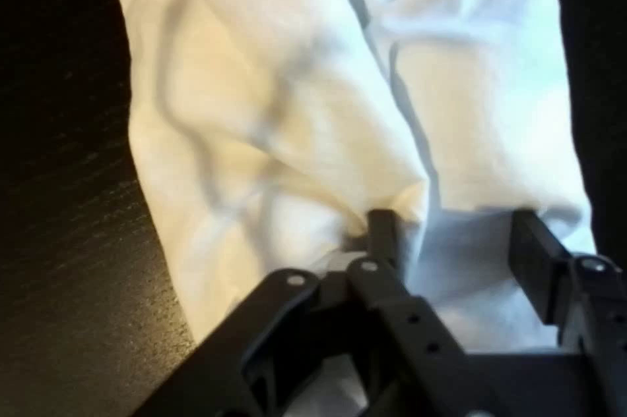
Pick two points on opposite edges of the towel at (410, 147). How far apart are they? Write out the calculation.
Actual span ≈ 15.0 cm
Edge pixels: (131, 147), (573, 147)
Apparent span = 573 - 131 = 442 px
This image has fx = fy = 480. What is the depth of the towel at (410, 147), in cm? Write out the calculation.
Distance = focal length · actual span / apparent span = 480 · 15.0 / 442 = 16.3 cm
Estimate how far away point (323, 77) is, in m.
0.15
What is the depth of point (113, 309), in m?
0.20
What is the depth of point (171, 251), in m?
0.17
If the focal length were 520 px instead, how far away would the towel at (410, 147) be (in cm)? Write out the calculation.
Distance = focal length · actual span / apparent span = 520 · 15.0 / 442 = 17.6 cm
